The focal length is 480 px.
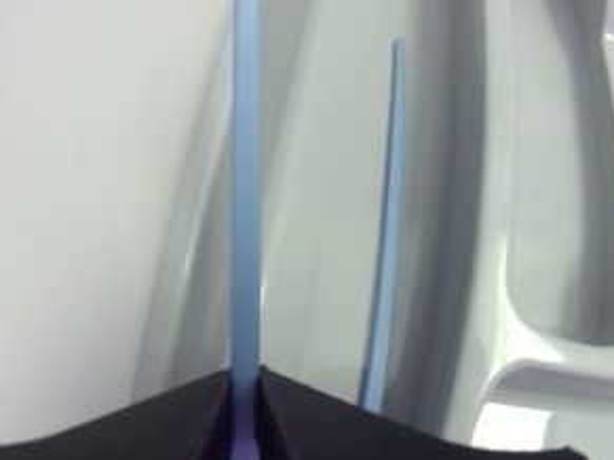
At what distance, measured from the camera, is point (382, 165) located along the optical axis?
180 millimetres

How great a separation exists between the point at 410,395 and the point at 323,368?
31 millimetres

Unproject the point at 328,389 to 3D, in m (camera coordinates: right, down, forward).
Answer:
(0.008, 0.053, 0.154)

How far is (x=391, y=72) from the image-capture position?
0.640 feet

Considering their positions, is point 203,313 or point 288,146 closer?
point 203,313

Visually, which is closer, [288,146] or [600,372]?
[600,372]

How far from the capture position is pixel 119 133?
0.199m

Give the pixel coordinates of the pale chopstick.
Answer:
(241, 150)

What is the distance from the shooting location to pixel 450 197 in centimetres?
16.4

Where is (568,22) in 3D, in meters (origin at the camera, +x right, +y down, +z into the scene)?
(0.133, -0.103, 0.197)

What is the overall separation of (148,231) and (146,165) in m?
0.030

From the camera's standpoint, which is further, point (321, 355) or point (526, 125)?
point (526, 125)

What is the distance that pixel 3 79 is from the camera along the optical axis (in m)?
0.223

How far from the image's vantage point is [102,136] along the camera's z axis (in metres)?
0.200

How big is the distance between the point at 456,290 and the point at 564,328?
60mm

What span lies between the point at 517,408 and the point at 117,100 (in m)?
0.209

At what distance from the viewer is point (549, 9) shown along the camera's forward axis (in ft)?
0.661

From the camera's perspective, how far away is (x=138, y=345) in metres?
0.166
